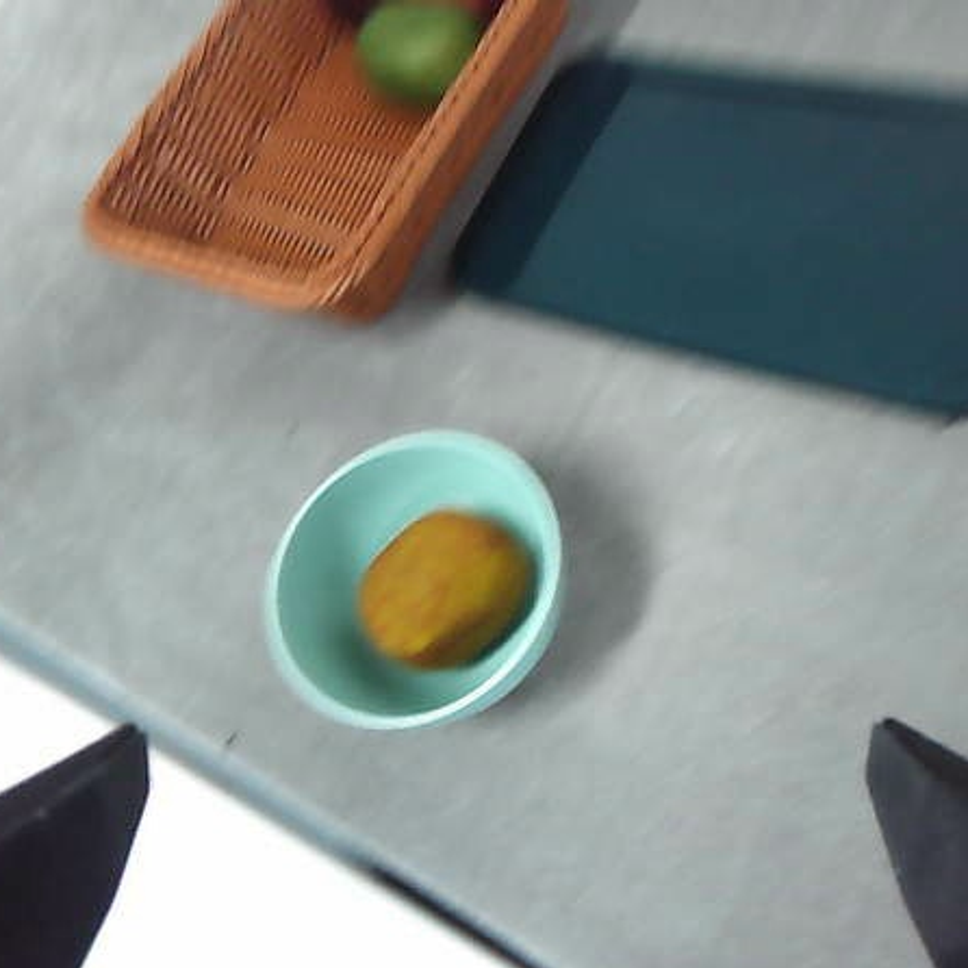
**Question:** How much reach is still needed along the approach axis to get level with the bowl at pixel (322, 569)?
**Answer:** 28.2cm

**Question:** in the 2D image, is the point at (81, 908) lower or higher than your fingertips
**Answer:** lower

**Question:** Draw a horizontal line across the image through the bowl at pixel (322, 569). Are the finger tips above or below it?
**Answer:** below

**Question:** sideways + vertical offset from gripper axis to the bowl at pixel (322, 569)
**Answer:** 8.1cm left, 10.2cm down

